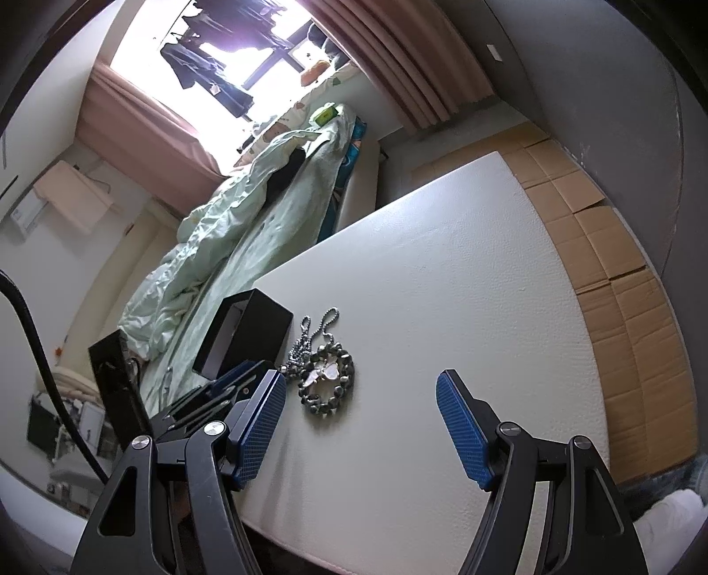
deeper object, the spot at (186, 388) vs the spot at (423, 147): the spot at (423, 147)
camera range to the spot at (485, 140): 0.98m
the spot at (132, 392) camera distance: 0.13m
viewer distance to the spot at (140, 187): 1.81m
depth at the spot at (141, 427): 0.13m
